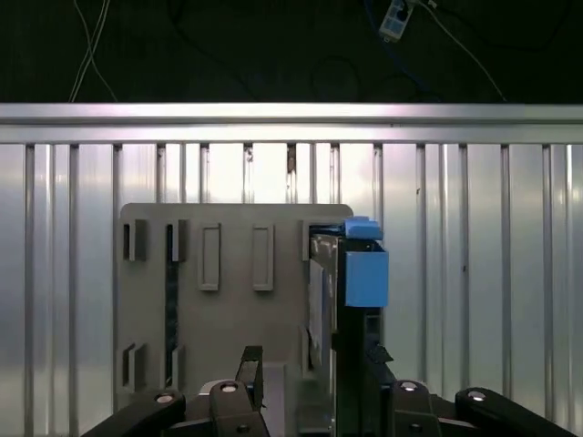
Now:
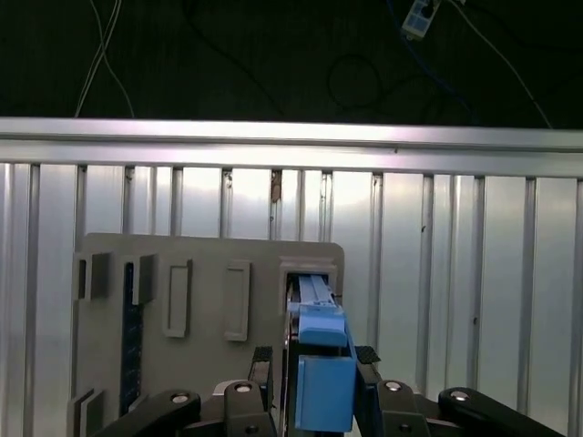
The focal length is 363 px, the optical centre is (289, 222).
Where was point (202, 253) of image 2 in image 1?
[230, 217]
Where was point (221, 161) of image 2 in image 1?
[243, 138]
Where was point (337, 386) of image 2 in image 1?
[376, 271]
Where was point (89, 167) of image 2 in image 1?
[124, 145]
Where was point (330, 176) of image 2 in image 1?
[337, 148]
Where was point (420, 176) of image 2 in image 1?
[413, 146]
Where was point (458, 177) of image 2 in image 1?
[445, 146]
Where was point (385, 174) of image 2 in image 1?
[384, 145]
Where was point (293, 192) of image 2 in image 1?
[306, 163]
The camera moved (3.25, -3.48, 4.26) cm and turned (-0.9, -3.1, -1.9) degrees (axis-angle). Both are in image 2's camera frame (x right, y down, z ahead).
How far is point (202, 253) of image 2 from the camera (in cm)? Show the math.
Match in image 1: (230, 217)
Lens distortion: small
With the camera's turn undone = (230, 217) rotated by (0.9, 3.1, 1.9) degrees = (250, 210)
Shift in x = 250 - 202 = 48 px
Pixels from centre = 250 - 289 = -39 px
Depth = (focal length * move right - pixels from centre * move ahead) / shift = (363 * 3.25 - (-39) * 4.26) / 48 = (1179.75 - (-166.14)) / 48 = 1345.89 / 48 = 28.0 cm
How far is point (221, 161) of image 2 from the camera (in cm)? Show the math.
Match in image 1: (243, 138)
Lens distortion: small
With the camera's turn undone = (243, 138) rotated by (0.9, 3.1, 1.9) degrees = (266, 131)
Shift in x = 266 - 221 = 45 px
Pixels from centre = 266 - 289 = -23 px
Depth = (focal length * move right - pixels from centre * move ahead) / shift = (363 * 3.25 - (-23) * 4.26) / 45 = (1179.75 - (-97.98)) / 45 = 1277.73 / 45 = 28.4 cm
